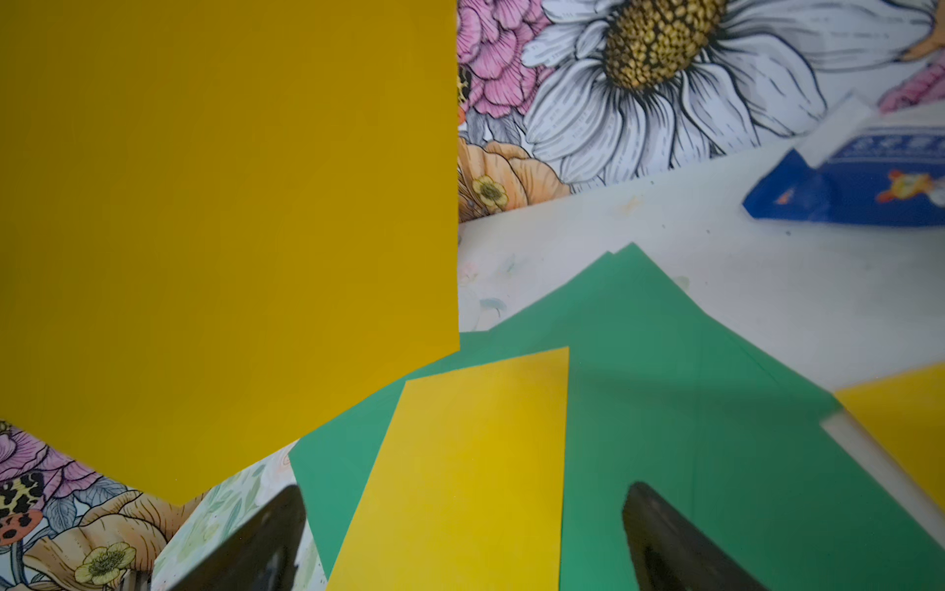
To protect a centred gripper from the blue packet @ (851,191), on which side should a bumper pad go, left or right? right
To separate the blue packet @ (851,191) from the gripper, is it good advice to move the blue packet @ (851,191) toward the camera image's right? yes
